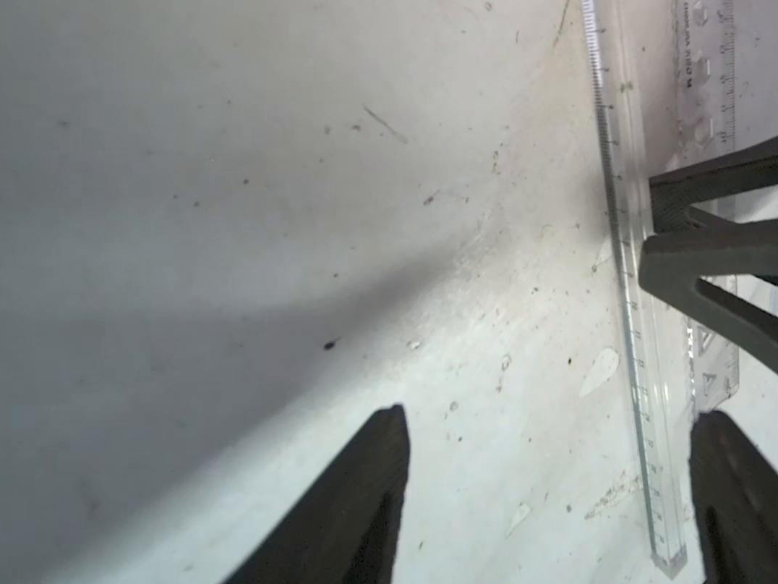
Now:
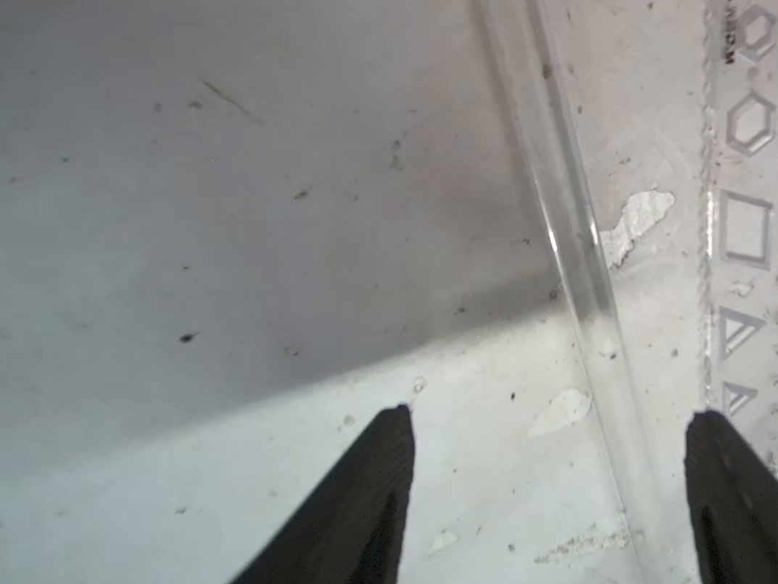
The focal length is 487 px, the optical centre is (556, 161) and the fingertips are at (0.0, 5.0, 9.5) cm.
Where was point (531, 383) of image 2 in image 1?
[581, 347]
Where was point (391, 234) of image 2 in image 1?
[490, 228]
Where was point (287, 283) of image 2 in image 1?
[413, 280]
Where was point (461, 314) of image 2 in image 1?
[535, 293]
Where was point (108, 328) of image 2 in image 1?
[261, 345]
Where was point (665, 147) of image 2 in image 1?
[657, 146]
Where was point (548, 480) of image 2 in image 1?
[593, 436]
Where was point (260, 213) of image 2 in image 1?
[397, 219]
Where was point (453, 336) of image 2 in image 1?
[530, 313]
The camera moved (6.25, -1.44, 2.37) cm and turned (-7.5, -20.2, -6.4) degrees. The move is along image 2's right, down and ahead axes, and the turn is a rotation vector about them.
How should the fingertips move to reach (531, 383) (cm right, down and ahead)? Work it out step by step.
Same point in image 1: (581, 347)
Lens distortion: small
With the camera's turn undone = (581, 347) rotated by (7.5, 20.2, 6.4) degrees = (740, 299)
Parallax in x = 740 − 531 = 209 px
Pixels from centre = 740 − 556 = 184 px
Depth = (focal length × move right − pixels from centre × move ahead) ÷ parallax = (487 × 6.25 − 184 × 2.37) ÷ 209 = (3043.75 − 436.08) ÷ 209 = 2607.67 ÷ 209 = 12.5 cm
Right of the camera ≈ -0.6 cm
Down from the camera ≈ 5.3 cm
Offset = (right, down, depth) − fingertips = (-0.6, 5.3, 12.5) − (0.0, 5.0, 9.5) = (-0.6, 0.3, 3.0) cm
Would the fingertips close on that exact spot? no
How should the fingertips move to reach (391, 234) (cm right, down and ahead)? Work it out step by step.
Same point in image 1: (490, 228)
Lens distortion: small
With the camera's turn undone = (490, 228) rotated by (7.5, 20.2, 6.4) degrees = (660, 166)
Parallax in x = 660 − 391 = 269 px
Pixels from centre = 660 − 556 = 104 px
Depth = (focal length × move right − pixels from centre × move ahead) ÷ parallax = (487 × 6.25 − 104 × 2.37) ÷ 269 = (3043.75 − 246.48) ÷ 269 = 2797.27 ÷ 269 = 10.4 cm
Right of the camera ≈ -3.5 cm
Down from the camera ≈ 1.4 cm
Offset = (right, down, depth) − fingertips = (-3.5, 1.4, 10.4) − (0.0, 5.0, 9.5) = (-3.5, -3.6, 0.9) cm
Would the fingertips close on that exact spot? no
